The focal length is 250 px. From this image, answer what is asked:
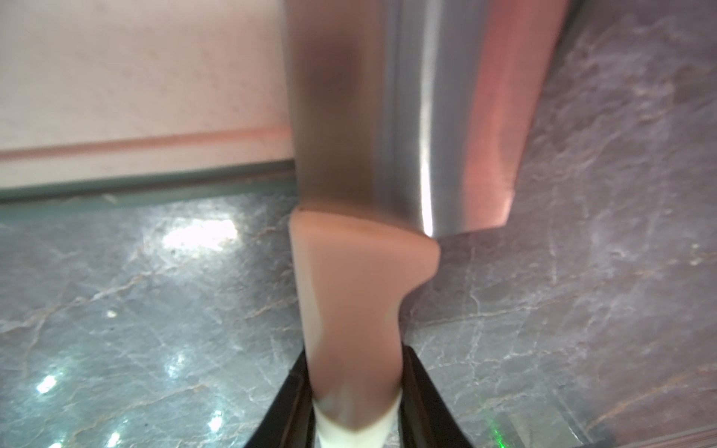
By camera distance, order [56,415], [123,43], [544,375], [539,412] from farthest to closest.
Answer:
[539,412] → [544,375] → [56,415] → [123,43]

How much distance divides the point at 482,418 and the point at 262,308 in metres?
0.148

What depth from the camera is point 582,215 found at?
8.1 cm

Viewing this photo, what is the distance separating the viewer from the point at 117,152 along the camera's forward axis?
0.169 feet

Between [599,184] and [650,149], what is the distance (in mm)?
15

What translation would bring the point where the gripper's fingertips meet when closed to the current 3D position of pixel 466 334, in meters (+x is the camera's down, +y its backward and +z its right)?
(-0.007, -0.009, 0.046)

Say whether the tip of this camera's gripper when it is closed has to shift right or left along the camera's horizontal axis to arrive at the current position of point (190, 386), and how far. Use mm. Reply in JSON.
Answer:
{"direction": "left", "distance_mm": 64}

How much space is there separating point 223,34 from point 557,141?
0.266 ft

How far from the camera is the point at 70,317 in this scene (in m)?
0.073

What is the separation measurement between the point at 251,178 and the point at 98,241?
4.3 centimetres

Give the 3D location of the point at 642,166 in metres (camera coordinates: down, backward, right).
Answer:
(-0.015, -0.075, 0.086)

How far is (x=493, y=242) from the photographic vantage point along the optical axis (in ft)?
0.267

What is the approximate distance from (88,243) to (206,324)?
0.037m

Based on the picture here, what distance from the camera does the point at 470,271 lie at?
3.42 inches

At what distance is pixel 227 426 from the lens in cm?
11.3

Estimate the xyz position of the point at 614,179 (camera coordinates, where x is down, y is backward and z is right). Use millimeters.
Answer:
(-12, -76, 79)

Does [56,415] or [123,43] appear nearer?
[123,43]

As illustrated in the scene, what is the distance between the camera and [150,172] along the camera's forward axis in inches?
2.15

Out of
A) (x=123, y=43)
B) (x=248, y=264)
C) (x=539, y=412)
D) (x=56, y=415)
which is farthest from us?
(x=539, y=412)

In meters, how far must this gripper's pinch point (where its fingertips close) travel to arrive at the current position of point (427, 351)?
0.032

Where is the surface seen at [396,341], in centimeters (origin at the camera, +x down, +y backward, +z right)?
(3.3, -7.5, 1.3)

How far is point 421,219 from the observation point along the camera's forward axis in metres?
0.068

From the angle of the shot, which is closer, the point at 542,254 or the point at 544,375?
the point at 542,254

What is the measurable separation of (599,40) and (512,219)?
4.4 centimetres

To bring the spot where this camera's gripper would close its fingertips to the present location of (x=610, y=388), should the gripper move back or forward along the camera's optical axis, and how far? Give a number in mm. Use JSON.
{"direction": "forward", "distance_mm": 56}

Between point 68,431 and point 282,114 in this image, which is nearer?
point 282,114

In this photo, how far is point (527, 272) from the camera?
91 millimetres
